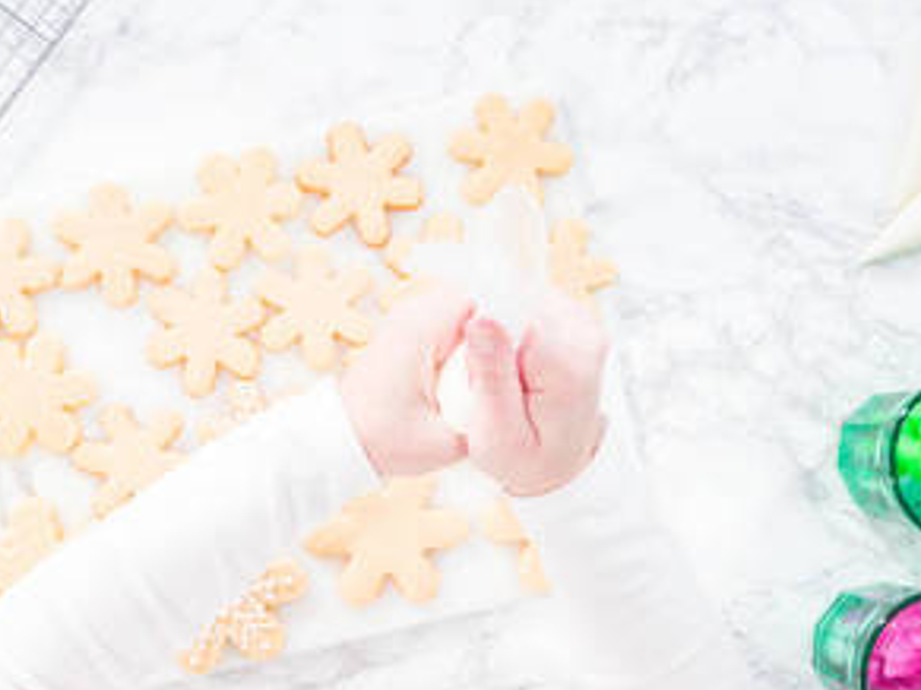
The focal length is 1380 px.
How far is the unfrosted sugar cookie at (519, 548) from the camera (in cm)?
87.2
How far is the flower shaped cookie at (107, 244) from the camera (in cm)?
88.4
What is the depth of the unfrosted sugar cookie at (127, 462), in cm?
87.0
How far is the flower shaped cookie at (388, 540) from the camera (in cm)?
87.0
